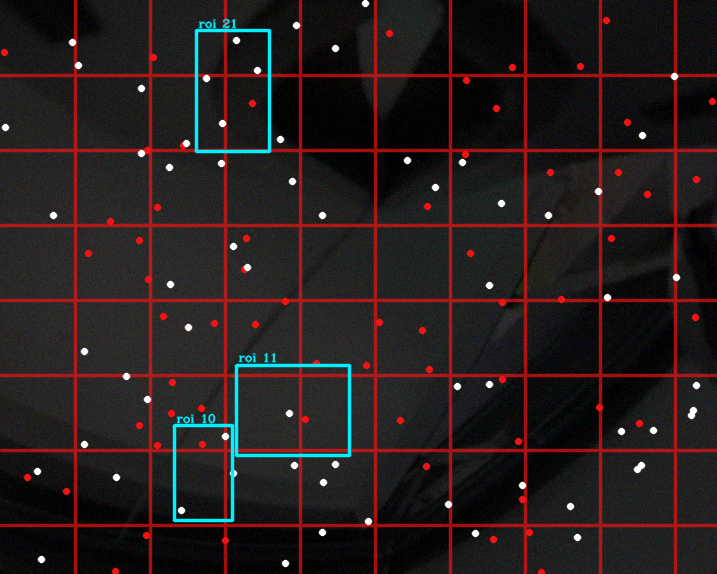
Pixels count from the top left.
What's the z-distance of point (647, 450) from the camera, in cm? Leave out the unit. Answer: 24.9
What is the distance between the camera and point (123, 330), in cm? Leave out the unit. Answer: 25.9
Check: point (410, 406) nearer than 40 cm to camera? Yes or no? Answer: No
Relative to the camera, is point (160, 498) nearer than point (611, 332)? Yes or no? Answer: Yes
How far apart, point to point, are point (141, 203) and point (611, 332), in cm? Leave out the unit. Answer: 57.6
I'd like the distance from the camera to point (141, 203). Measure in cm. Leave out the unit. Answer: 25.6
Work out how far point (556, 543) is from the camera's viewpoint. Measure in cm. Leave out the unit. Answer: 26.0
